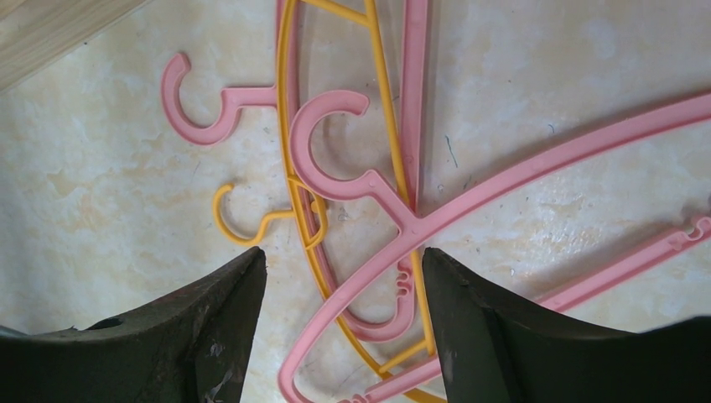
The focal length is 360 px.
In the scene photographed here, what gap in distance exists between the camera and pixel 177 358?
0.072 meters

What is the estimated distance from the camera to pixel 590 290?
0.815 ft

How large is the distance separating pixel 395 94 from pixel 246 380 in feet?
1.125

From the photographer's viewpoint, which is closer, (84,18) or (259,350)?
(84,18)

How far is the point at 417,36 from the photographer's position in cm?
24.0

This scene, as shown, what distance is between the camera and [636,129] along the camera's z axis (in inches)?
8.53

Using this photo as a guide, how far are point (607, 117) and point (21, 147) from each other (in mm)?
552

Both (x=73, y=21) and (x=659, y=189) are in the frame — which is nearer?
(x=659, y=189)

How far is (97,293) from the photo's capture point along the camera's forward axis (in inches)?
17.02

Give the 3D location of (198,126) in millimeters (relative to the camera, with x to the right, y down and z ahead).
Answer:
(-138, -68, 317)

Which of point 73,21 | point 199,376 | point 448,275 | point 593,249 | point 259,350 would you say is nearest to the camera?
point 199,376

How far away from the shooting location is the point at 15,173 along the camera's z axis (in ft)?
1.342

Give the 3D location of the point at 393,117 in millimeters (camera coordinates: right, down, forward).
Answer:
(26, -59, 247)

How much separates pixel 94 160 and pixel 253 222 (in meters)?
0.188

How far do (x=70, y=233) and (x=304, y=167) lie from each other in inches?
13.08

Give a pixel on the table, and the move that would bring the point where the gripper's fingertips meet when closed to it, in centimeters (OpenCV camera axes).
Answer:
(109, 193), offset (-25.3, -3.1, 22.6)

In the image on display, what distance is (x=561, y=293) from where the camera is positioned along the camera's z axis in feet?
0.826

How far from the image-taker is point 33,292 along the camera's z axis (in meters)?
0.470
